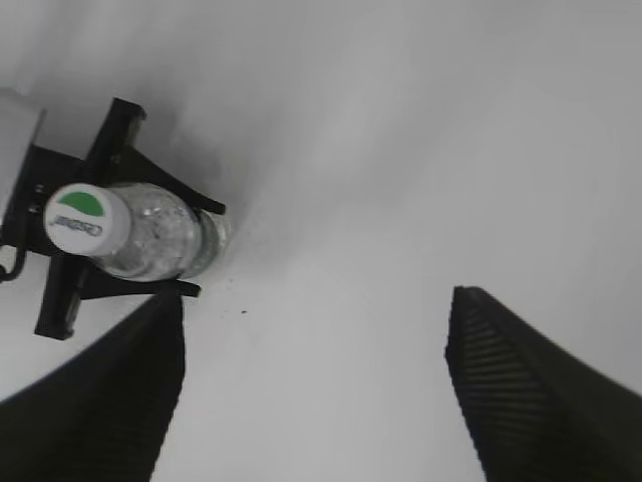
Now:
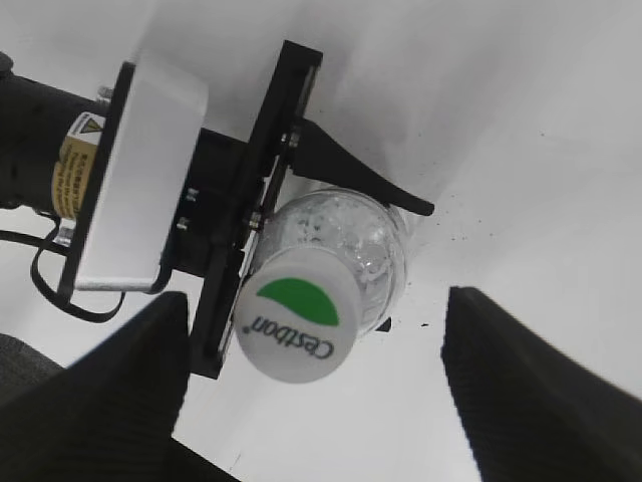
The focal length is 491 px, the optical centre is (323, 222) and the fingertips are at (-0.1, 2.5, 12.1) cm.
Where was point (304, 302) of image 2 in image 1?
[85, 204]
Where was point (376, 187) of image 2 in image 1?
[186, 194]
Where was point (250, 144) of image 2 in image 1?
[87, 161]
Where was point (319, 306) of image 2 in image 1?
[93, 206]
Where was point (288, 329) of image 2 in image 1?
[75, 221]
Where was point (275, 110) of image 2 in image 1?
[105, 141]
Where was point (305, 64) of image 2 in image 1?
[129, 114]
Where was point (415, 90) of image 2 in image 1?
[226, 140]
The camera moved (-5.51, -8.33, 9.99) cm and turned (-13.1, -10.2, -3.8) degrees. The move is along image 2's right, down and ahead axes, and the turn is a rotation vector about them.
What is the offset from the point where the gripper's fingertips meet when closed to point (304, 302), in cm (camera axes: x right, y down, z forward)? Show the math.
Same point in image 1: (85, 204)
Lens distortion: small
Corrected for the turn = (85, 204) rotated by (13.1, 10.2, 3.8) degrees = (184, 81)
Disparity in y = 81 − 302 = -221 px
Pixels from centre = 81 − 222 = -141 px
Depth = (focal length × move down − pixels from centre × move ahead) ÷ disparity = (491 × (-8.33) − (-141) × 9.99) ÷ (-221) = (-4090.03 − (-1408.59)) ÷ (-221) = -2681.44 ÷ (-221) = 12.1 cm
Right of the camera = (x − centre x) × depth ÷ focal length = (304 − 323) × 12.1 ÷ 491 = -0.5 cm
Down from the camera = (y − centre y) × depth ÷ focal length = (302 − 222) × 12.1 ÷ 491 = 2.0 cm
Offset = (right, down, depth) − fingertips = (-0.5, 2.0, 12.1) − (-0.1, 2.5, 12.1) = (-0.4, -0.5, 0.0) cm
Between the fingers? yes
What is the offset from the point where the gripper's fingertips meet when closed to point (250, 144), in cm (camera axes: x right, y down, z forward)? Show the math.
Same point in image 1: (87, 161)
Lens distortion: small
Corrected for the turn = (87, 161) rotated by (13.1, 10.2, 3.8) degrees = (185, 37)
Disparity in y = 37 − 144 = -107 px
Pixels from centre = 37 − 222 = -185 px
Depth = (focal length × move down − pixels from centre × move ahead) ÷ disparity = (491 × (-8.33) − (-185) × 9.99) ÷ (-107) = (-4090.03 − (-1848.15)) ÷ (-107) = -2241.88 ÷ (-107) = 21.0 cm
Right of the camera = (x − centre x) × depth ÷ focal length = (250 − 323) × 21.0 ÷ 491 = -3.1 cm
Down from the camera = (y − centre y) × depth ÷ focal length = (144 − 222) × 21.0 ÷ 491 = -3.3 cm
Offset = (right, down, depth) − fingertips = (-3.1, -3.3, 21.0) − (-0.1, 2.5, 12.1) = (-3.0, -5.8, 8.9) cm
Between the fingers? no
